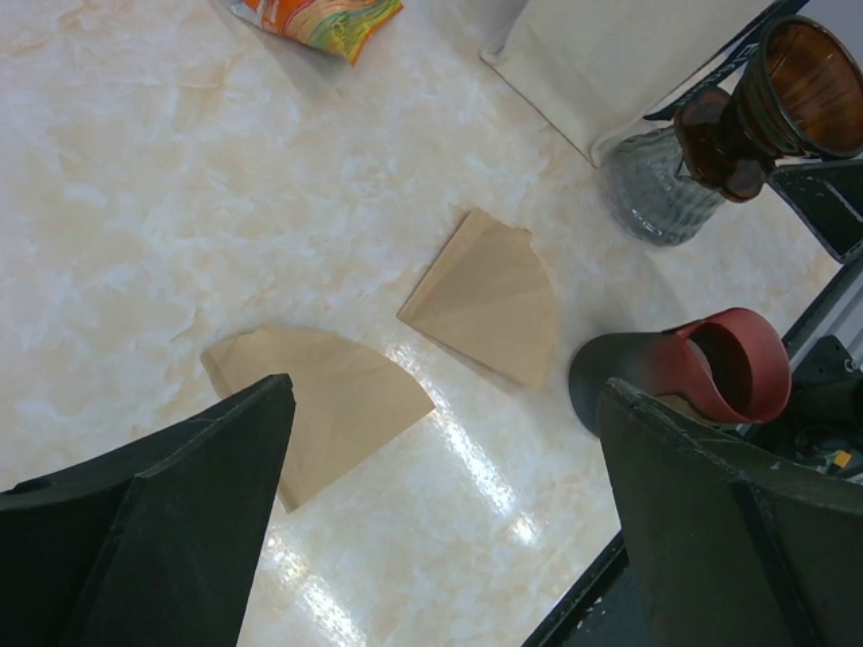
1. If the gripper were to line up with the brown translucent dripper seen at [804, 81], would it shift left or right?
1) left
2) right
2)
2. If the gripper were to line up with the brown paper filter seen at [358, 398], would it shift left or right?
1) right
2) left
2)
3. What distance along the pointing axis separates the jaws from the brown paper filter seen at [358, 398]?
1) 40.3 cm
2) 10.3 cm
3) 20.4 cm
2)
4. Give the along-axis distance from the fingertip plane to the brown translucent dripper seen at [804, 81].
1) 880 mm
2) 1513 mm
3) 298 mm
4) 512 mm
3)
